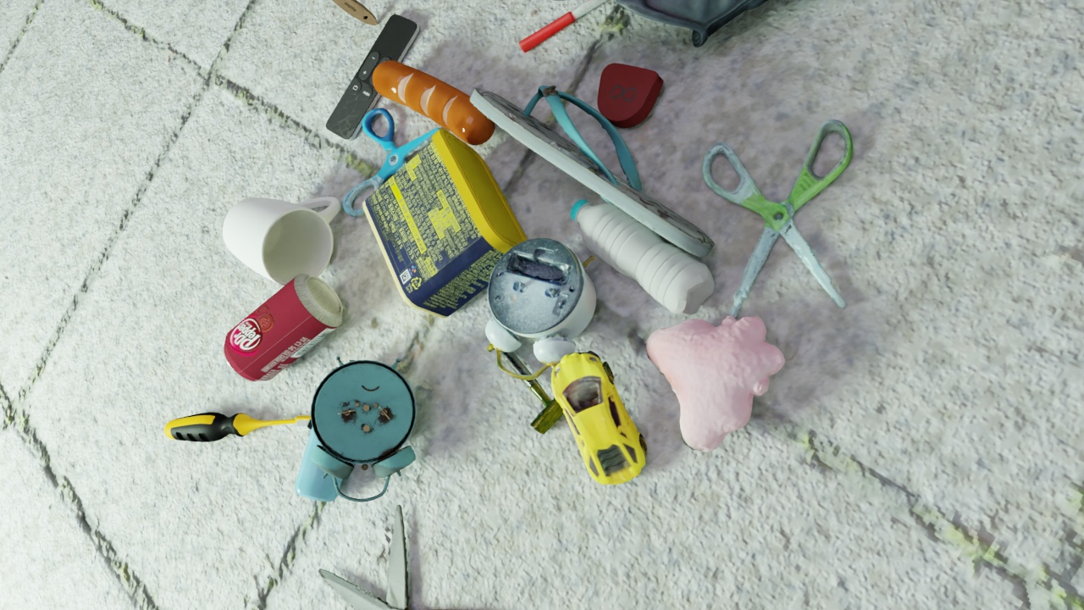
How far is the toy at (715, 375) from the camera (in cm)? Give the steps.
Opposite edges: (665, 327), (715, 448)
Actual size across the line of sight ≈ 9.6 cm
Size in the image = √((715 - 665)² + (448 - 327)²) = 131 px
Focal length ≈ 780 px
Depth = focal length · actual size / size in the image = 780 · 9.6 / 131 = 57.2 cm
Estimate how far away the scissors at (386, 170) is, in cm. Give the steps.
Opposite edges: (434, 128), (355, 216)
Actual size across the line of sight ≈ 12.2 cm
Size in the image = √((434 - 355)² + (216 - 128)²) = 118 px
Depth = focal length · actual size / size in the image = 780 · 12.2 / 118 = 80.6 cm
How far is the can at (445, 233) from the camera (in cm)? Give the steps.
Opposite edges: (395, 285), (498, 184)
Actual size across the line of sight ≈ 13.0 cm
Size in the image = √((498 - 395)² + (285 - 184)²) = 144 px
Depth = focal length · actual size / size in the image = 780 · 13.0 / 144 = 70.4 cm
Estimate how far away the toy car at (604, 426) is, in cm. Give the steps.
Opposite edges: (567, 354), (628, 481)
Actual size across the line of sight ≈ 10.8 cm
Size in the image = √((628 - 567)² + (481 - 354)²) = 141 px
Depth = focal length · actual size / size in the image = 780 · 10.8 / 141 = 59.7 cm
